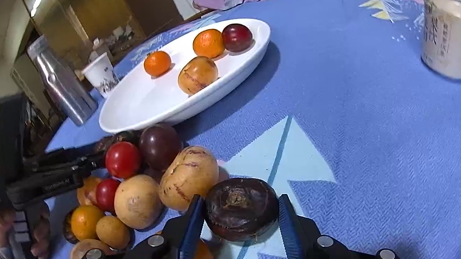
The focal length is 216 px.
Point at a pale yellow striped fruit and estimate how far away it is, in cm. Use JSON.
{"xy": [190, 178], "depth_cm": 12.6}
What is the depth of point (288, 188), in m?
0.136
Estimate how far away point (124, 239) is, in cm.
13.6
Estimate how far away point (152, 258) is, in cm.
6.4
